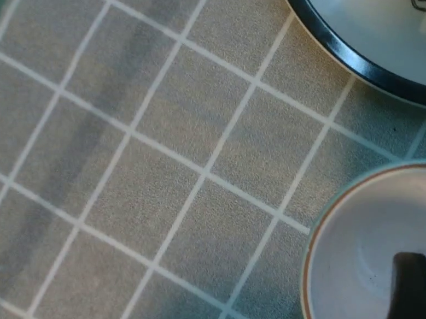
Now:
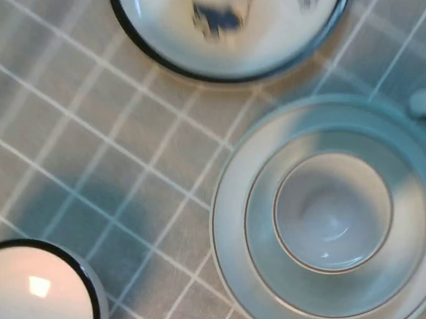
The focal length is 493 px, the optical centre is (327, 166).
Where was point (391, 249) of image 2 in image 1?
out of view
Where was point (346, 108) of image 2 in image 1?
out of view
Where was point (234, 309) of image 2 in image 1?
out of view
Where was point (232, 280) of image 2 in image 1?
out of view
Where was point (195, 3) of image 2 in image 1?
out of view
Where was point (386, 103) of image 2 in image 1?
out of view
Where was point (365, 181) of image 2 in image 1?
out of view
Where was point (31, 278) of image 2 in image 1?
out of view
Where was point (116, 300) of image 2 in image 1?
out of view
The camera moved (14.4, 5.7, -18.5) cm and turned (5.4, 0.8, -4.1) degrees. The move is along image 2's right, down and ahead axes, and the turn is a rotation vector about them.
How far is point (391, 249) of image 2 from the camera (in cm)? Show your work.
In image 1: out of view, so can't triangulate
Depth ≈ 36.9 cm
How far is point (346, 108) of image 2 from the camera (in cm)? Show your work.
In image 1: out of view, so can't triangulate
Depth ≈ 36.9 cm
